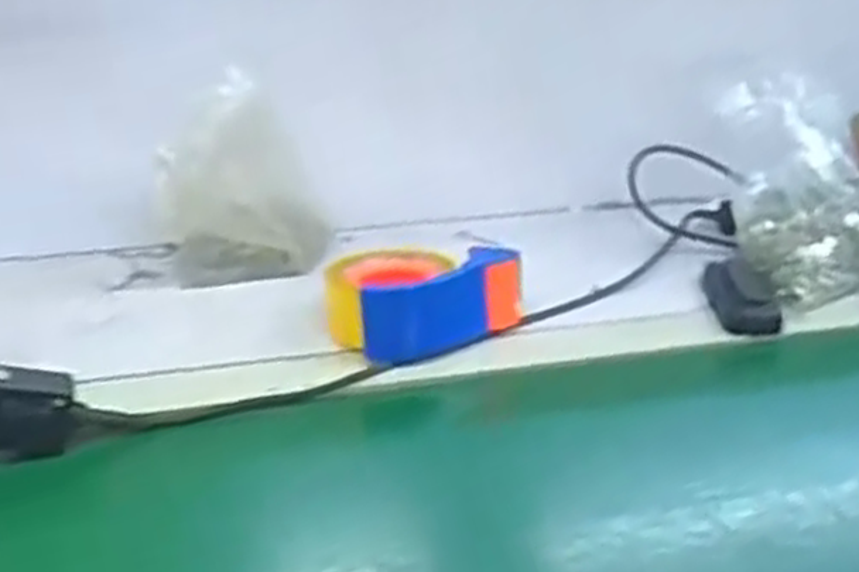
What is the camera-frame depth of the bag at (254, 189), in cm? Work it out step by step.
Edges: (238, 67), (238, 283)
Actual span across the line of sight ≈ 18.8 cm
Apparent span = 283 - 67 = 216 px
Focal length ≈ 1040 px
Depth = focal length * actual span / apparent span = 1040 * 18.8 / 216 = 90.5 cm
